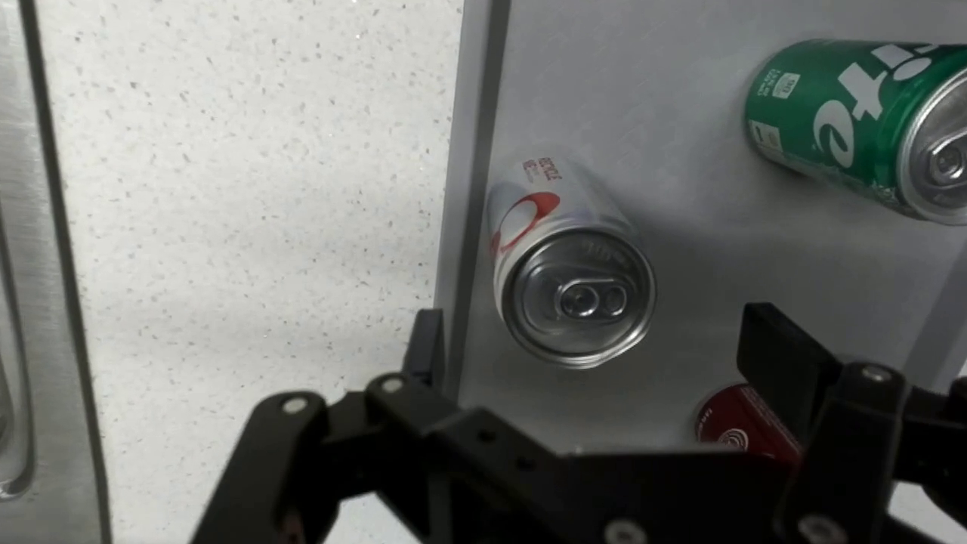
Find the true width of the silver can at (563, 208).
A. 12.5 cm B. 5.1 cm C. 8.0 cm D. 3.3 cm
B

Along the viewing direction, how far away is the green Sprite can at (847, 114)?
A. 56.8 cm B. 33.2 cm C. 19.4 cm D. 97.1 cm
C

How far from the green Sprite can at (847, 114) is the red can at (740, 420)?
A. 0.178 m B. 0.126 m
A

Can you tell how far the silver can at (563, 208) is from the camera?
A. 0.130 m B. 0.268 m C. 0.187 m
C

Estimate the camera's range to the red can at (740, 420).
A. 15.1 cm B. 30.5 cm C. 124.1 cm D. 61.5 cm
B

